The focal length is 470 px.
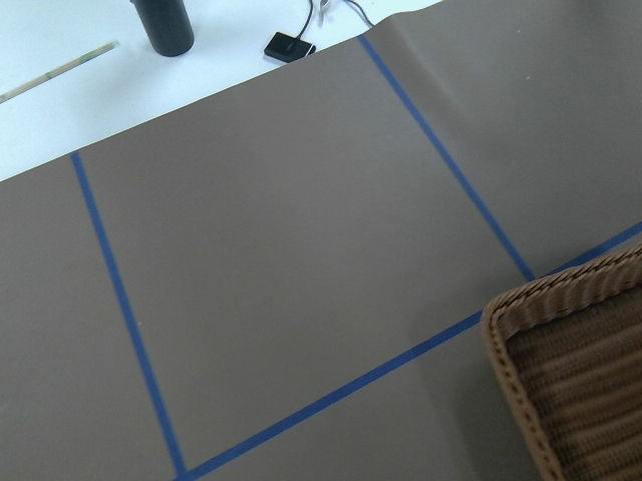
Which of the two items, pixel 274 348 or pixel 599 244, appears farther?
pixel 599 244

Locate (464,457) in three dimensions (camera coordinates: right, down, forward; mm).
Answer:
(137, 205, 443)

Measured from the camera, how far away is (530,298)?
434 mm

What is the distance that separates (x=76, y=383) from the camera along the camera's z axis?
0.47m

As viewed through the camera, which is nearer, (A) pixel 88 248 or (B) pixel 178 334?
(B) pixel 178 334

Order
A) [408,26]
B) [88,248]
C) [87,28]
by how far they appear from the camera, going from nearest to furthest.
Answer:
[88,248], [408,26], [87,28]

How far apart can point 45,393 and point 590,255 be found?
0.59 m

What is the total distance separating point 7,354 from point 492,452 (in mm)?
495

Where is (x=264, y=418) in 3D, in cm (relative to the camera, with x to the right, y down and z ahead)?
(-5.6, 17.3, 45.6)

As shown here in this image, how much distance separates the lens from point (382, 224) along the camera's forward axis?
0.53m

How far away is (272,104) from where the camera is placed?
59.4 cm

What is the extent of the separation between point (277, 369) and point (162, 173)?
0.27 m

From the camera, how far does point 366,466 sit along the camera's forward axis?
0.44m

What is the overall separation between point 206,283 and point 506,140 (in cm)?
39.8

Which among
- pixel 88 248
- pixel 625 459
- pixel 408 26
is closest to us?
pixel 625 459

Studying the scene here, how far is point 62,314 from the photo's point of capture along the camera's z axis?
19.43 inches

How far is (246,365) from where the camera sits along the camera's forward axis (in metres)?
0.47

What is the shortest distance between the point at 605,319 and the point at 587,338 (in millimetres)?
30

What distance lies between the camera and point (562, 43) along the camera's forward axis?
633mm

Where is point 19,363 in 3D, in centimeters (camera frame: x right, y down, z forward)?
(-30.8, 12.4, 47.4)

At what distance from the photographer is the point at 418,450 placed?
446 millimetres

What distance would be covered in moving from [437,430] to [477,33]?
0.52 metres
